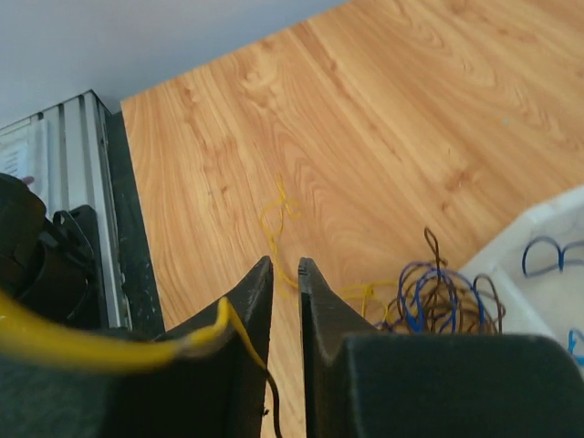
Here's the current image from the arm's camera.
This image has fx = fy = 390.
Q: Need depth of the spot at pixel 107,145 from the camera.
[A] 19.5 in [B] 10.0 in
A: A
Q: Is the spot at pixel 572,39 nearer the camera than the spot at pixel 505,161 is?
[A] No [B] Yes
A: A
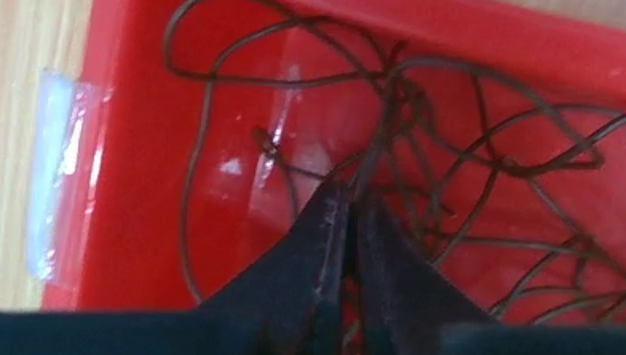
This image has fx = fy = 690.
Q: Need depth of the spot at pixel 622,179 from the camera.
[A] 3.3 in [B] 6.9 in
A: B
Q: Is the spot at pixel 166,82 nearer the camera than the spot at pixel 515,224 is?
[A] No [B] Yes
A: B
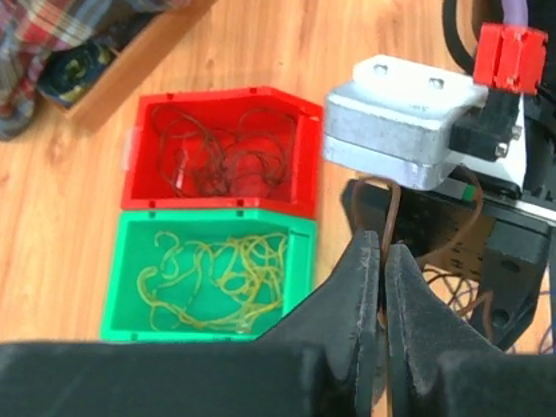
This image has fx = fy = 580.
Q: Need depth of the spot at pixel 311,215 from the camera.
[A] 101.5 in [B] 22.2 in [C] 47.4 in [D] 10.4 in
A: B
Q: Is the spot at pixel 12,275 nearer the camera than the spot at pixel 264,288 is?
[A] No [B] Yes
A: A
